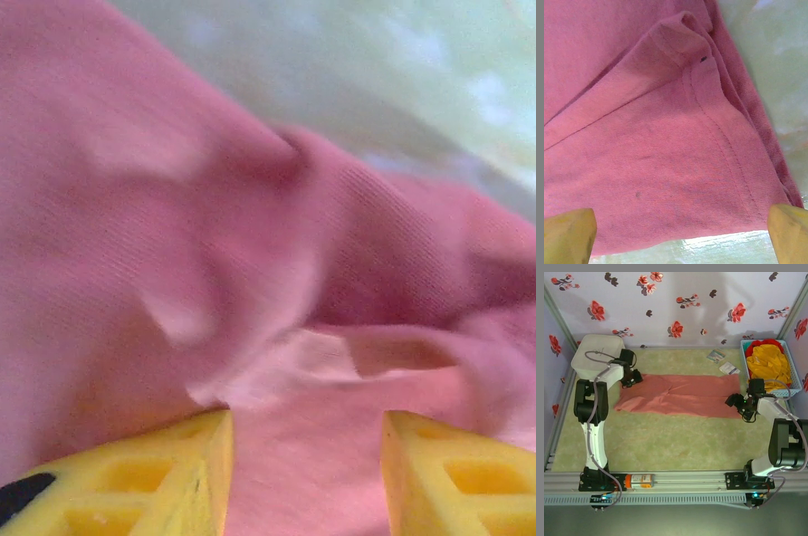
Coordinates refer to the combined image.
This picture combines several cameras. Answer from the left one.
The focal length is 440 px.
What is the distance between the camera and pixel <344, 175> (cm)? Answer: 8.6cm
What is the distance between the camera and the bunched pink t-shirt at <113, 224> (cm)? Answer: 8.2cm
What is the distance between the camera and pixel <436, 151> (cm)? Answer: 10.9cm
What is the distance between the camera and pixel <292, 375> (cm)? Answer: 9.3cm
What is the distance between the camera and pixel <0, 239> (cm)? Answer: 8.2cm
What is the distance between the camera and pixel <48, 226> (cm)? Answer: 8.2cm
